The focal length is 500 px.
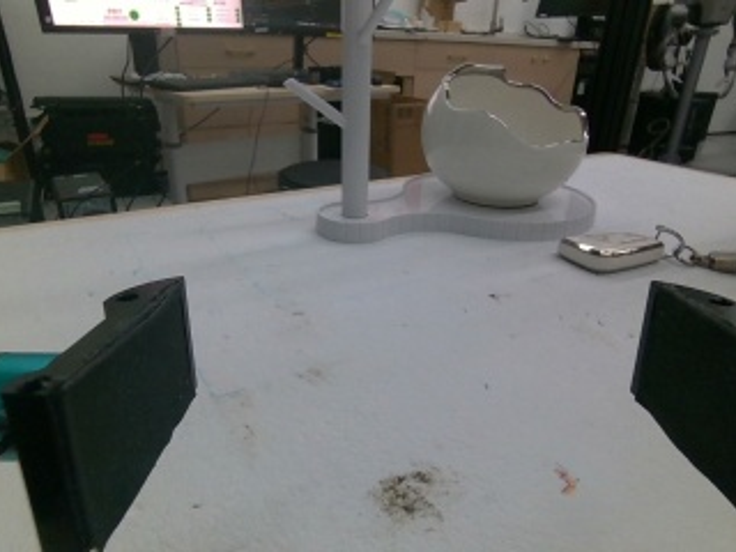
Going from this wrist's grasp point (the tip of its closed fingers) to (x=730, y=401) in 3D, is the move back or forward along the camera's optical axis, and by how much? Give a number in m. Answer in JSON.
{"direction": "back", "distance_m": 0.040}

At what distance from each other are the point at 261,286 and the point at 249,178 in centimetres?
174.4

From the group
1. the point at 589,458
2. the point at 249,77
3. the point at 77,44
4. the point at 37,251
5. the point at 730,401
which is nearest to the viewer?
the point at 730,401

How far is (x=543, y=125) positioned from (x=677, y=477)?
1.132 feet

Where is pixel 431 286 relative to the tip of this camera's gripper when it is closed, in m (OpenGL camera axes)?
(0.030, 0.001, -0.194)

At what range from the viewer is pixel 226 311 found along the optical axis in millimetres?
270

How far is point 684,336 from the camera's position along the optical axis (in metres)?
0.084

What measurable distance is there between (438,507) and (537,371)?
94mm

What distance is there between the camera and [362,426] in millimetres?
192

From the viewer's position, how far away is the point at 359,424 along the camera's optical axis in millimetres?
194

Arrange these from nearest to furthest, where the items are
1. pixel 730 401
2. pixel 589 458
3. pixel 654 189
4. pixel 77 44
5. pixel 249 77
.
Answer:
pixel 730 401 < pixel 589 458 < pixel 654 189 < pixel 249 77 < pixel 77 44

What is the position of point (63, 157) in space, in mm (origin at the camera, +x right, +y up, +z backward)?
(-1476, 574, -2388)

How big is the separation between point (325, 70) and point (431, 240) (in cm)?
140.9

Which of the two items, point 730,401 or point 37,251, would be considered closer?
point 730,401

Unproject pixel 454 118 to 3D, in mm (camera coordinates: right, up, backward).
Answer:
(65, 120, -380)

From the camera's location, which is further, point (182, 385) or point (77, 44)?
point (77, 44)

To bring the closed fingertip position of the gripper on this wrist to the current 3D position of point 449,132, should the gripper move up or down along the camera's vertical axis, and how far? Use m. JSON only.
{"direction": "up", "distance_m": 0.119}

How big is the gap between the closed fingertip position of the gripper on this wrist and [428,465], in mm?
87

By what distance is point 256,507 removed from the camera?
157 millimetres

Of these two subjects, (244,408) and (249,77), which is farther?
(249,77)

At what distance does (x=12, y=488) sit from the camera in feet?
0.526

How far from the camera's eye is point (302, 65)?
1.973m

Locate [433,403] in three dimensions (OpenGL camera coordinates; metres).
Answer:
(0.027, -0.053, -0.207)

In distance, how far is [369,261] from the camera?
33.9cm

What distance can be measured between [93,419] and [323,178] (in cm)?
127.3

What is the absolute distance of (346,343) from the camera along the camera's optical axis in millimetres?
245

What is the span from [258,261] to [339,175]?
1041 millimetres
